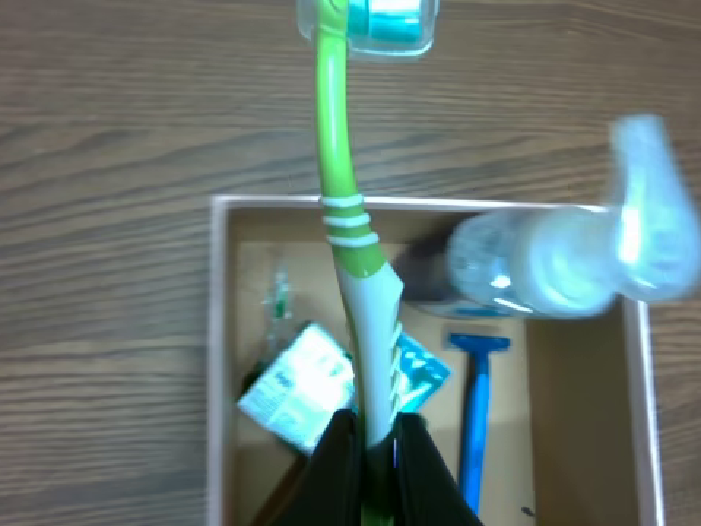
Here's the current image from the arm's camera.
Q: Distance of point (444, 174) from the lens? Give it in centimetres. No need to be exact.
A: roughly 31 centimetres
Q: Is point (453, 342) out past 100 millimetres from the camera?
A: yes
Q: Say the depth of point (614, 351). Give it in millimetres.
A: roughly 219 millimetres
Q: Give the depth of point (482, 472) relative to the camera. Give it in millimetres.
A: roughly 287 millimetres
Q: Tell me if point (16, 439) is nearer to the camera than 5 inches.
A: no
